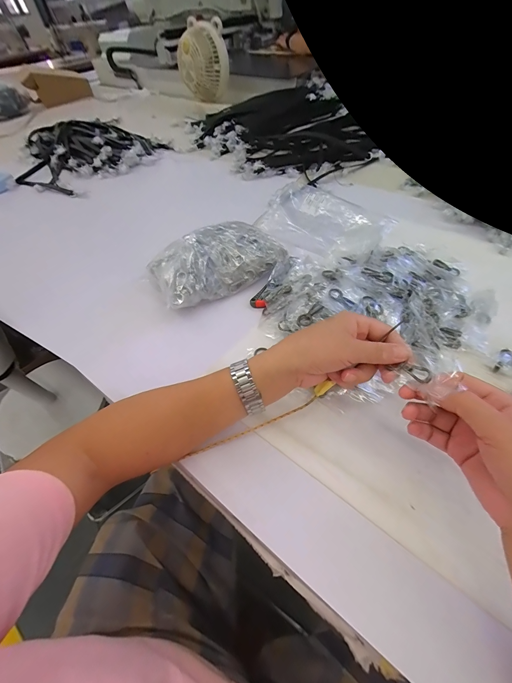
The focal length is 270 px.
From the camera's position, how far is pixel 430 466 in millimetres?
312

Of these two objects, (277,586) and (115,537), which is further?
(277,586)

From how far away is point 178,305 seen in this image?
468mm

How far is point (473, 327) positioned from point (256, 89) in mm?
1394

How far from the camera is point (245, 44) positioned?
5.040 feet

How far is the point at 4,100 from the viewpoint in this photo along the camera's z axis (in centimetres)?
145.9

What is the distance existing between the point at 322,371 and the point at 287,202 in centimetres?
52.6

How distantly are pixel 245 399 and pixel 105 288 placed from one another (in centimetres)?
132.6

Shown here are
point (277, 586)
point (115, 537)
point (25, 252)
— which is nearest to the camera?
point (115, 537)

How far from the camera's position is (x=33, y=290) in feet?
3.822

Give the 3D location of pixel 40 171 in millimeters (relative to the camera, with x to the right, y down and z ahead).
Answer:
(-743, -586, 949)

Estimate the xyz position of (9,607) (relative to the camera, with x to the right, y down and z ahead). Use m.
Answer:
(-0.175, 0.188, 0.195)

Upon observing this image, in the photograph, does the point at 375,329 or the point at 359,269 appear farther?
the point at 359,269

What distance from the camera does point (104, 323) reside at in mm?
1495

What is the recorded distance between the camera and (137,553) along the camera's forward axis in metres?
0.393

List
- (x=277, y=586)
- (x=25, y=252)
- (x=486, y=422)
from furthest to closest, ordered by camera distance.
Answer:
(x=25, y=252) → (x=277, y=586) → (x=486, y=422)

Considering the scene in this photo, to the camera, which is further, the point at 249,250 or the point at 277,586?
the point at 277,586

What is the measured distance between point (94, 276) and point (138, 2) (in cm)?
187.1

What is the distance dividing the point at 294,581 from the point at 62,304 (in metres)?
1.419

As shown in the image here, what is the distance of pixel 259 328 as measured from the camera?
47.0 cm

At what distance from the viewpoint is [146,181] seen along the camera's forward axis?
103.5 centimetres

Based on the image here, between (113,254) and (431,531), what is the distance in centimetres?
136.6

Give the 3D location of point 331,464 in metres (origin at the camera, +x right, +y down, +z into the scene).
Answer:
(0.089, 0.144, 0.323)
